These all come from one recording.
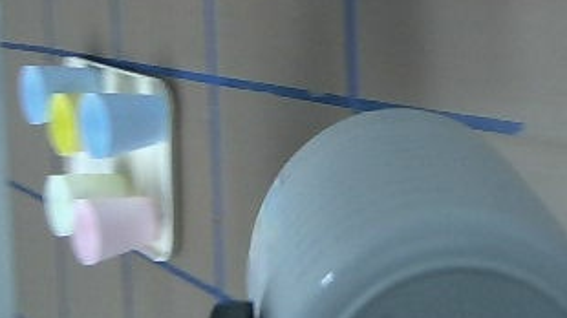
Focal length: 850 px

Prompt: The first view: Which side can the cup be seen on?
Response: Left.

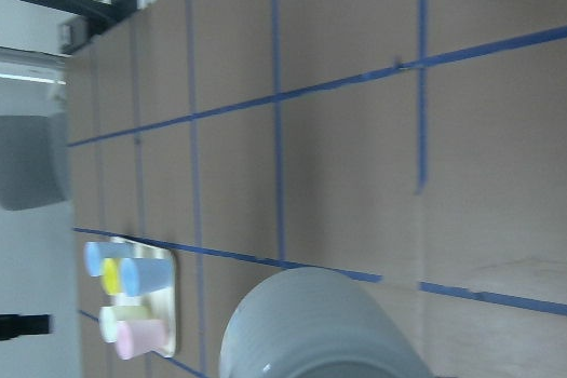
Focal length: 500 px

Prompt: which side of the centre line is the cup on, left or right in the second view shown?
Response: Left.

